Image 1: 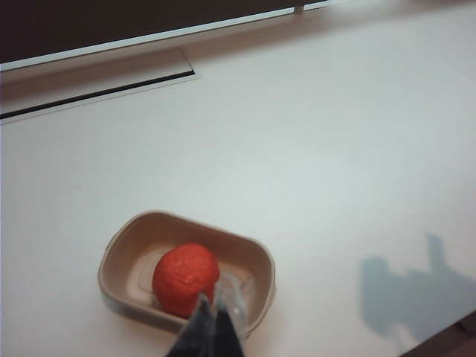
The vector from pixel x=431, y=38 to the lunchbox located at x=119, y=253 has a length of 811mm.
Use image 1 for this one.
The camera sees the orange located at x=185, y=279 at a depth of 339mm.
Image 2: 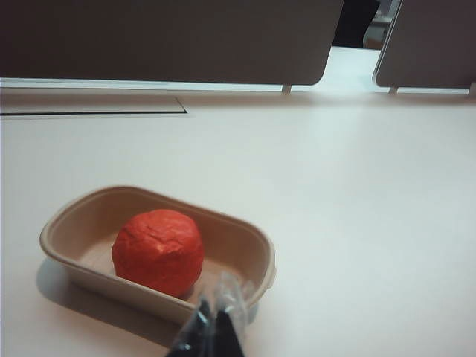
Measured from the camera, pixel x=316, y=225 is 413mm away.
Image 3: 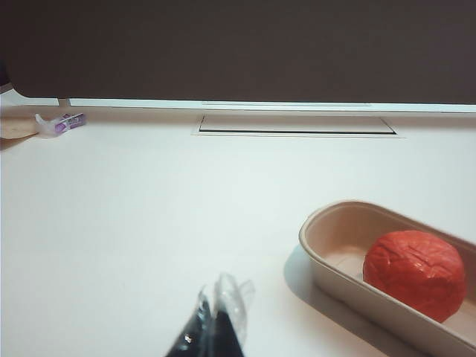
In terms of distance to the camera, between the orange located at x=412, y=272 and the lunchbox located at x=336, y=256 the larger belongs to the lunchbox.
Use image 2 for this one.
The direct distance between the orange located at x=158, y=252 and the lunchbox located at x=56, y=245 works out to 92mm.
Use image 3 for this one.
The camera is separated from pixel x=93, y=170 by 500mm.
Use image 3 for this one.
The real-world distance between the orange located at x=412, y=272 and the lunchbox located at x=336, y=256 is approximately 108mm.
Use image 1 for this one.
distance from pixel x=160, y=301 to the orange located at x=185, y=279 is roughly 35mm
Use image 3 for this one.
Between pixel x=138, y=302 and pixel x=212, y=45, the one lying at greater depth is pixel x=212, y=45.
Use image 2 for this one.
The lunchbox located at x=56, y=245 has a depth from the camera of 276mm.
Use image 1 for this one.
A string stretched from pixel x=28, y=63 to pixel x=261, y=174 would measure 510mm.
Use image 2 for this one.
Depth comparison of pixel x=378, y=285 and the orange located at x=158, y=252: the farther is pixel x=378, y=285.
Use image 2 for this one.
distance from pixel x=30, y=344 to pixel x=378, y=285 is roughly 308mm
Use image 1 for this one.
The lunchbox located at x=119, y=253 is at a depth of 395mm.
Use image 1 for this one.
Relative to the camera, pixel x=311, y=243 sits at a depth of 448mm.
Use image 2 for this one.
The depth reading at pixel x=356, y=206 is 464mm.
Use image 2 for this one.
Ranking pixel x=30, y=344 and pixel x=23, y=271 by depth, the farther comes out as pixel x=23, y=271.
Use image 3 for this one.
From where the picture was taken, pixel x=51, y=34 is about 671mm away.
